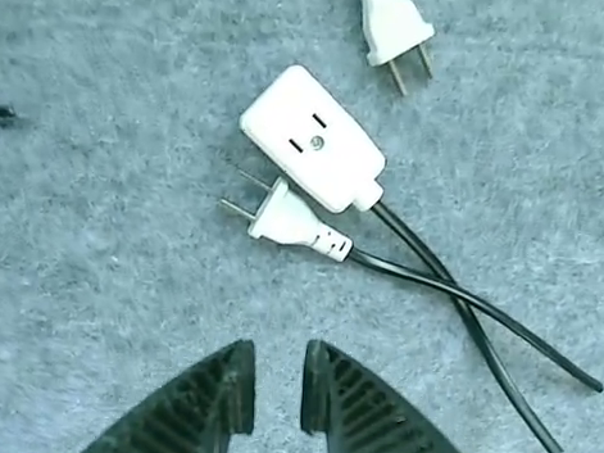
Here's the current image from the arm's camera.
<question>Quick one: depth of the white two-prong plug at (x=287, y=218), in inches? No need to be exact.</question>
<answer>8 inches</answer>
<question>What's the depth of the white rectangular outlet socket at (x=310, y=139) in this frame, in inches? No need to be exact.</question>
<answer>8 inches</answer>
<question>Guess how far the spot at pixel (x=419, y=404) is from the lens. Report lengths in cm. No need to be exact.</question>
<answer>25 centimeters</answer>
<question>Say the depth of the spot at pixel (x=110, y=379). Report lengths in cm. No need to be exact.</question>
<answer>23 centimeters</answer>
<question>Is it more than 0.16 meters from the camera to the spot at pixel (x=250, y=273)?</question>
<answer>Yep</answer>
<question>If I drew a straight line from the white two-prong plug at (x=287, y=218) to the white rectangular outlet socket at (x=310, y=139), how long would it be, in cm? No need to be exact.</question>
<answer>3 centimeters</answer>
